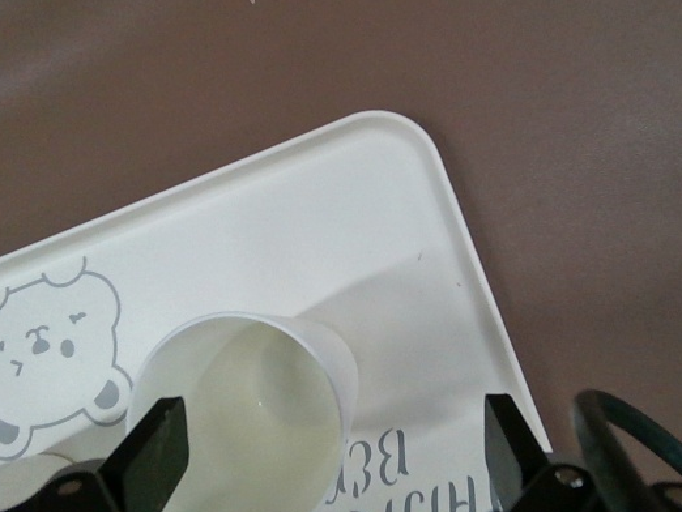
Q1. How far do I shift left or right to line up with the white round cup located at (267,385)? [cm]
A1. The TCP must translate sideways to align with the white round cup located at (267,385), by 3.8cm to the left.

Q2. Along the approach vector, what's the offset from the TCP to the white round cup located at (267,385)? [cm]
A2. The forward offset of the white round cup located at (267,385) from the gripper's fingertips along the tool axis is 8.2cm.

